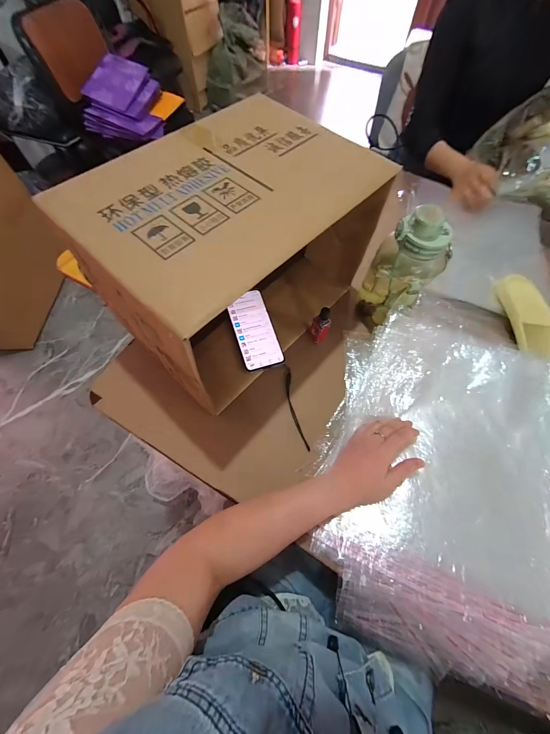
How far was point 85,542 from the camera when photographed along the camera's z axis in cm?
97.4

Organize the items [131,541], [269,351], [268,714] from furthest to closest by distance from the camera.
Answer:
1. [131,541]
2. [269,351]
3. [268,714]

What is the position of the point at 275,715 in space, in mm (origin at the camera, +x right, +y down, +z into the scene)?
(0, 247, 196)

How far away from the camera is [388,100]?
3.638ft

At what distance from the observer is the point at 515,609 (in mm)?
336

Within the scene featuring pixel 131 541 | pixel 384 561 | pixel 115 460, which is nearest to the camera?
pixel 384 561

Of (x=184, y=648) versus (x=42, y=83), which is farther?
(x=42, y=83)

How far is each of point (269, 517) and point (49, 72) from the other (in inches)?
74.01

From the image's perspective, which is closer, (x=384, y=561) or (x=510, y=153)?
(x=384, y=561)

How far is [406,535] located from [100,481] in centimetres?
110.1

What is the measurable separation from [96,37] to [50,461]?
1.84m

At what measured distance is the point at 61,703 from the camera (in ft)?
0.57

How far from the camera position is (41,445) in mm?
1107

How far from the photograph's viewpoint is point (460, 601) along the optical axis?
338 millimetres

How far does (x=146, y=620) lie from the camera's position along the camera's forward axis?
0.24m

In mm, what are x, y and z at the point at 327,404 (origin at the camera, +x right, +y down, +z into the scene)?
(93, 66, 491)

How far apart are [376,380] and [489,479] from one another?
211 millimetres

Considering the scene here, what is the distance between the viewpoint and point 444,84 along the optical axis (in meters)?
0.74

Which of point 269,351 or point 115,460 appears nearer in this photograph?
point 269,351

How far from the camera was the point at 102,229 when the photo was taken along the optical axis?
1.004 ft

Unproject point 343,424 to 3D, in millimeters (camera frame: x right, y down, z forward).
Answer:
(115, 97, 466)

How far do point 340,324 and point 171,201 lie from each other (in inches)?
14.22

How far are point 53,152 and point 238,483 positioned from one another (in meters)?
2.66
